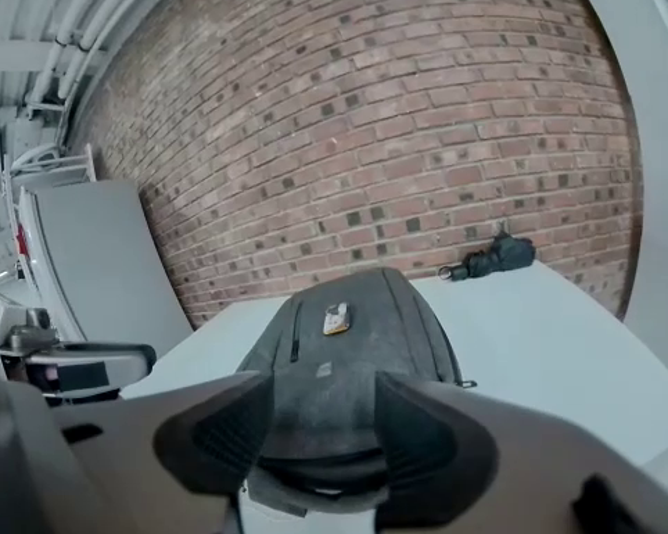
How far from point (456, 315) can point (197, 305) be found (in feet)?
3.936

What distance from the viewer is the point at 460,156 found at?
528 millimetres

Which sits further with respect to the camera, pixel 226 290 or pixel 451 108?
pixel 226 290

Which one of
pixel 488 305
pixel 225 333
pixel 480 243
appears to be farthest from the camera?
pixel 225 333

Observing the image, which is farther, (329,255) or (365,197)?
(329,255)

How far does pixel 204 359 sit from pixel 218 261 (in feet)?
1.551

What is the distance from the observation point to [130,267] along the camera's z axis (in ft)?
2.418

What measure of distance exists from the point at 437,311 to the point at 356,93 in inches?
25.95

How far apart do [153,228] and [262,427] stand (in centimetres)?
130.4

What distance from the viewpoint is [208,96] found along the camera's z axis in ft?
2.001

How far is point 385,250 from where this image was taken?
26.87 inches

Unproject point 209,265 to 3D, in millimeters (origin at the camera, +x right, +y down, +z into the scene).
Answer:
(-583, -8, 893)

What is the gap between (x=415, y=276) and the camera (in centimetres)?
68.8

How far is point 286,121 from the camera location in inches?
23.67

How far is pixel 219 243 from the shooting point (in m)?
0.835

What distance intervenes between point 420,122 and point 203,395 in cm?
72.2

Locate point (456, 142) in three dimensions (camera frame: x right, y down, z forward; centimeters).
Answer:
(36.1, -36.4, 51.6)

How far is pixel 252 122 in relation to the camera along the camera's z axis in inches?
24.53

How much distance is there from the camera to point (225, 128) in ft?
2.125

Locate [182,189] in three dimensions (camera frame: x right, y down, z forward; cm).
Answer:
(-68.2, -35.6, 78.5)

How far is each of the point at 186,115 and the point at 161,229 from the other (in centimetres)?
58.7

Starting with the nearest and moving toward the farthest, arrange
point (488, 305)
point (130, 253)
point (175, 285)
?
1. point (488, 305)
2. point (130, 253)
3. point (175, 285)

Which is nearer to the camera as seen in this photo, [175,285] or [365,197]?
[365,197]
